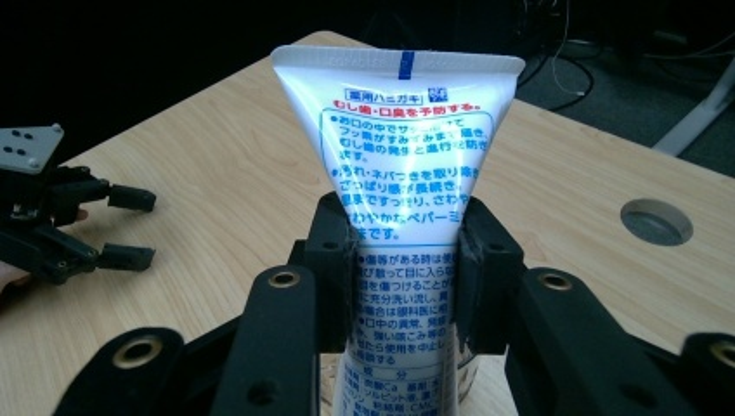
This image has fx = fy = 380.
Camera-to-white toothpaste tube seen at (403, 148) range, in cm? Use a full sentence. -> The white toothpaste tube seen at (403, 148) is at a depth of 8.7 cm.
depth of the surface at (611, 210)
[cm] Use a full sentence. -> Along the camera's viewing axis, the surface at (611, 210) is 31.6 cm out.
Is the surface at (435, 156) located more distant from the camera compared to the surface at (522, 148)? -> Nope
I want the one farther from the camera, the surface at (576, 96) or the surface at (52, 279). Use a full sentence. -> Given the surface at (576, 96) and the surface at (52, 279), the farther one from the lens is the surface at (576, 96).
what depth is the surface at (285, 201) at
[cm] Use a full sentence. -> The surface at (285, 201) sits 37.6 cm from the camera.
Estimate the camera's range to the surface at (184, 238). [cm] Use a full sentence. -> Relative to the camera, the surface at (184, 238) sits at a depth of 36.3 cm.
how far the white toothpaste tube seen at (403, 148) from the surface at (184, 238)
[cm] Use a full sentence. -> The surface at (184, 238) lies at a distance from the white toothpaste tube seen at (403, 148) of about 33.4 cm.
